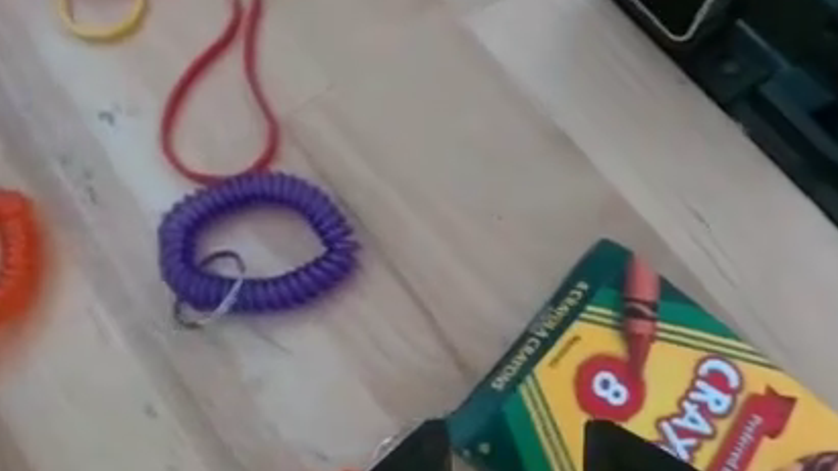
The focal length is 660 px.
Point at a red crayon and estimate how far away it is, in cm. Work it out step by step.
Position in the image: (641, 292)
Opposite edges: (635, 373), (643, 261)
Apparent span = √((643 − 635)² + (373 − 261)²) = 112 px
Actual span ≈ 3.1 cm
Distance = focal length × actual span / apparent span = 660 × 3.1 / 112 = 18.3 cm
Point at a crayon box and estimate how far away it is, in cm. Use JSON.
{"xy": [626, 359], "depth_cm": 16.8}
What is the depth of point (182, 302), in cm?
18.6
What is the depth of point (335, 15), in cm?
21.3
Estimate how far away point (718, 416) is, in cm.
16.4
